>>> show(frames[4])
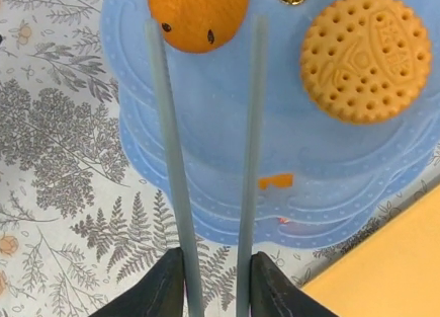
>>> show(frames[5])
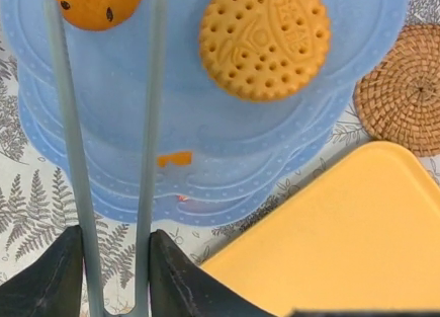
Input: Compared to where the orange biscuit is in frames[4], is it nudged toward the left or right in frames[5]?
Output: left
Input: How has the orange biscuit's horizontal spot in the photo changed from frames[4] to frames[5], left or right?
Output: left
